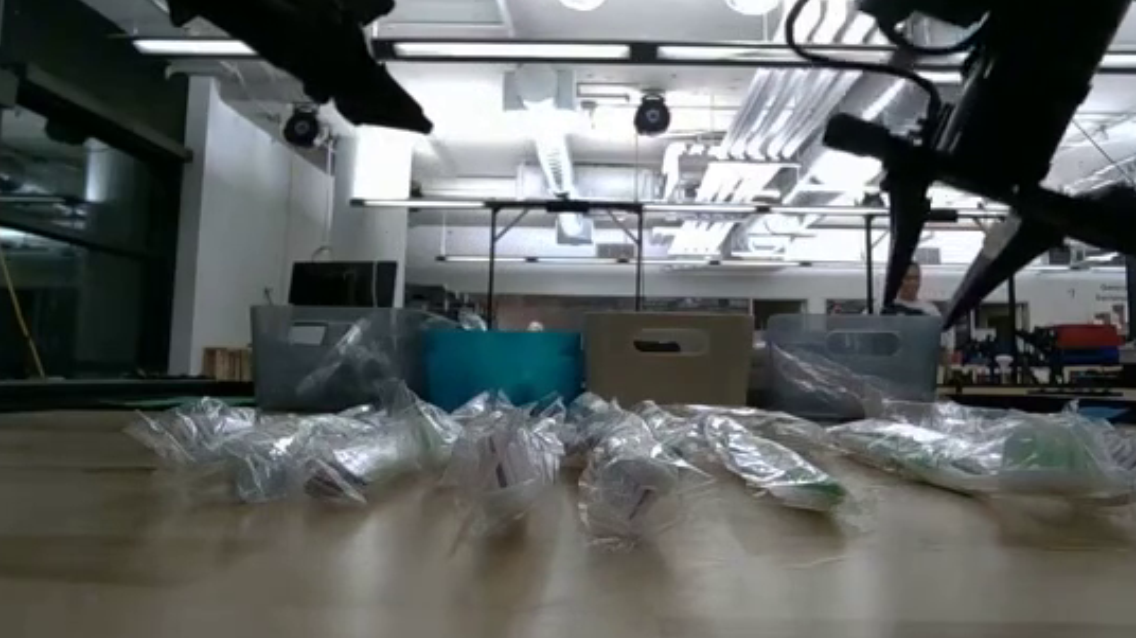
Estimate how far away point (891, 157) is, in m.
0.406
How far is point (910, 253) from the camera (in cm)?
39.8
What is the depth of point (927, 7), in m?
0.363
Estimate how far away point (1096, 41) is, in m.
0.349
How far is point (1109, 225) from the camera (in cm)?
35.4
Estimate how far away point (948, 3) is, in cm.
35.7
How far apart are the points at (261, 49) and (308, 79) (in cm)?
4.1
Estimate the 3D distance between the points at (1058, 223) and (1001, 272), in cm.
4.0
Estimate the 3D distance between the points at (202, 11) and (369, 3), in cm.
13.0
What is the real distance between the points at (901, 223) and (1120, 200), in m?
0.104
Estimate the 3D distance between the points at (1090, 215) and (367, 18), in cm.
55.8
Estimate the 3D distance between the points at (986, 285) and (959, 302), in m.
0.019
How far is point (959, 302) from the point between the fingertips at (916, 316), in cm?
2.6
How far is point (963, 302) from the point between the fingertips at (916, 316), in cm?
2.9
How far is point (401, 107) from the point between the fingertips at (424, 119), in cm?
3.2
